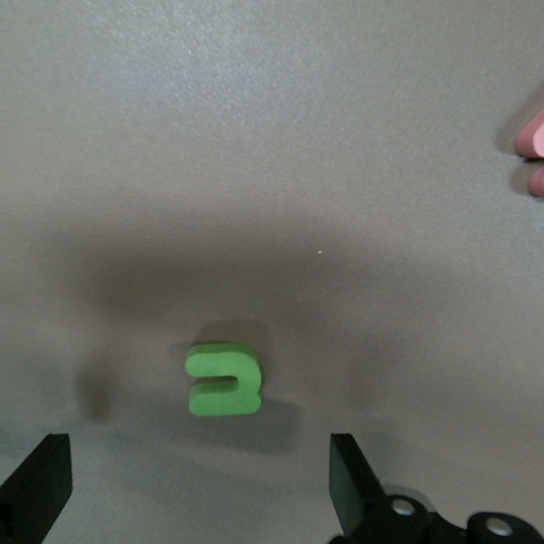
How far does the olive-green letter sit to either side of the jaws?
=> Probably 0.6 in to the right.
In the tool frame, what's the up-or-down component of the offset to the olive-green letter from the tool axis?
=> A correction of 1.2 in up.
